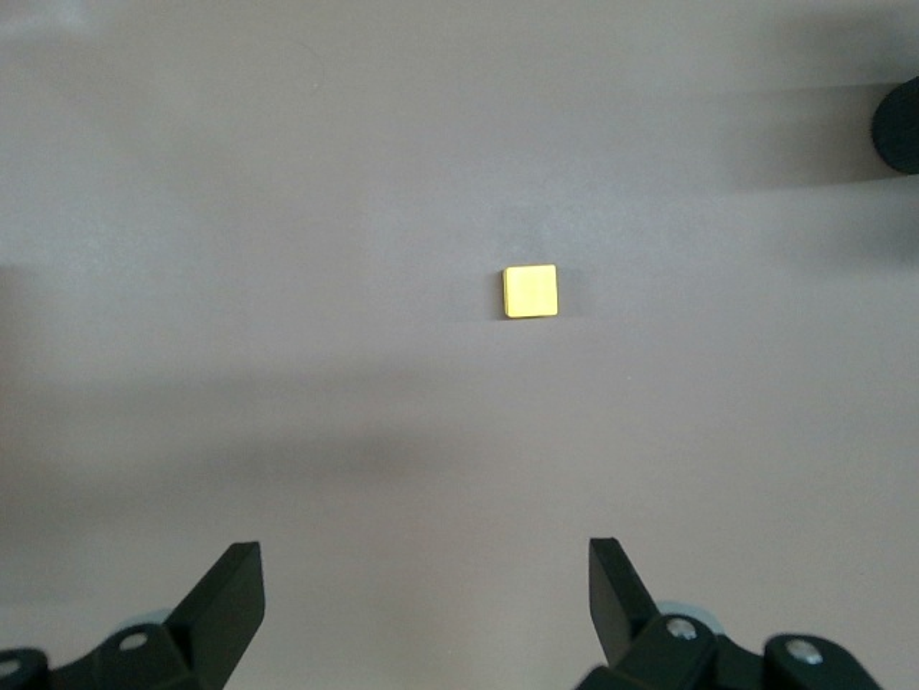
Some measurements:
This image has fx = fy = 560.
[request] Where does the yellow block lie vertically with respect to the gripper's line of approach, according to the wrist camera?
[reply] 7.4 centimeters up.
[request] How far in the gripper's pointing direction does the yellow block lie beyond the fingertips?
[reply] 40.1 centimeters.
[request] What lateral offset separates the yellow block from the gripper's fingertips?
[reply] 8.3 centimeters to the right.
